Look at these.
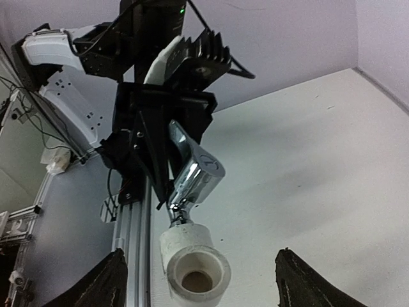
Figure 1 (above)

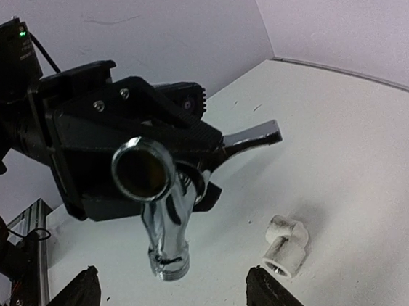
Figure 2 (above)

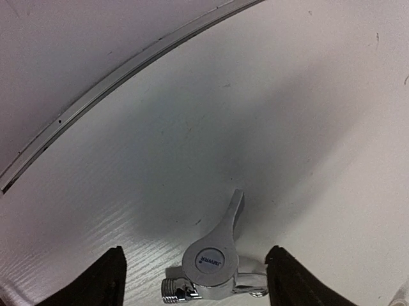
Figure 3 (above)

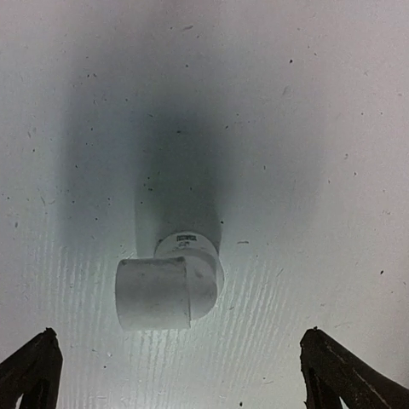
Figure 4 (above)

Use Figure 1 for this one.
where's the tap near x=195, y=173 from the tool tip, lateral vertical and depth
0.005 meters left; 0.009 meters up; 0.068 meters forward.
